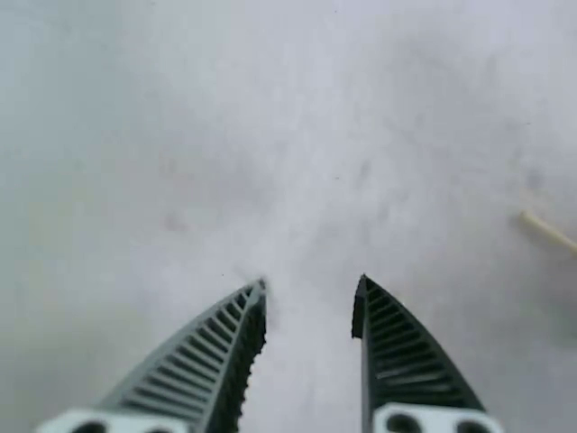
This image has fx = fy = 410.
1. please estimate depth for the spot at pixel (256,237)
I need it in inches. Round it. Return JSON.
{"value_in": 7}
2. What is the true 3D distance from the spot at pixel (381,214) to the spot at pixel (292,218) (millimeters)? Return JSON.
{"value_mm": 38}
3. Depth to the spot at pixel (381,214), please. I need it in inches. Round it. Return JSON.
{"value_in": 7}
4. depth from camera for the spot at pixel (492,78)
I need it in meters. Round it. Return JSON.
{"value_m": 0.17}
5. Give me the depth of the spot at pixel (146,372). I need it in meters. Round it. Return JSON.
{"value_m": 0.09}
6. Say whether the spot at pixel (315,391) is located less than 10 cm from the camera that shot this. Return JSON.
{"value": false}
